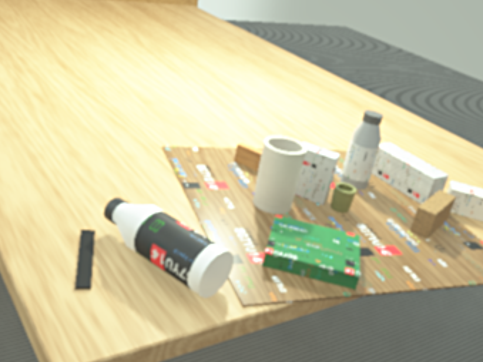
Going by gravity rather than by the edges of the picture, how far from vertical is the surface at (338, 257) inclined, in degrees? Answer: 90
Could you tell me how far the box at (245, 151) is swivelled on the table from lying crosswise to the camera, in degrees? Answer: 33
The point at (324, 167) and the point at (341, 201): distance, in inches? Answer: 2.2
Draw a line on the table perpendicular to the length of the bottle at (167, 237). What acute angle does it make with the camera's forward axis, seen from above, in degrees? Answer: 39
